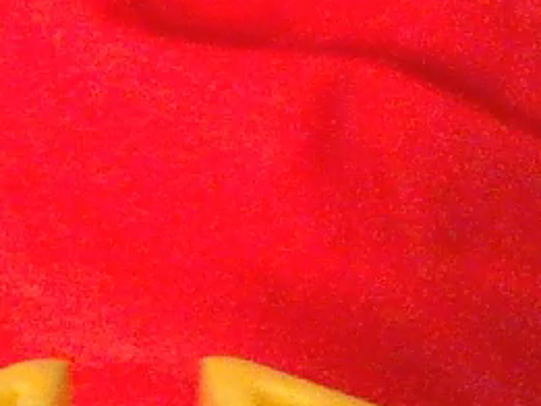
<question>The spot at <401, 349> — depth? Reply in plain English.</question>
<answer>12.9 centimeters from the camera.</answer>
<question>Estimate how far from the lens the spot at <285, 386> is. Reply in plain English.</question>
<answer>Looks like 8.6 centimeters.</answer>
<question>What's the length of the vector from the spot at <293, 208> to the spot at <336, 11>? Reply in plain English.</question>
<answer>Estimated: 3.2 centimeters.</answer>
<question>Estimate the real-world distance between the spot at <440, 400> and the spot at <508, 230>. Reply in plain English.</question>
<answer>roughly 2.7 centimeters</answer>
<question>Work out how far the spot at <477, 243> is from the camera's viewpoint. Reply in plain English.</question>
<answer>Around 12.2 centimeters.</answer>
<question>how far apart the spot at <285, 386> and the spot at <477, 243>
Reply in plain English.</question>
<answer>4.7 centimeters</answer>
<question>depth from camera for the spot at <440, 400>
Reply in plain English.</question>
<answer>It's about 12.6 centimeters away.</answer>
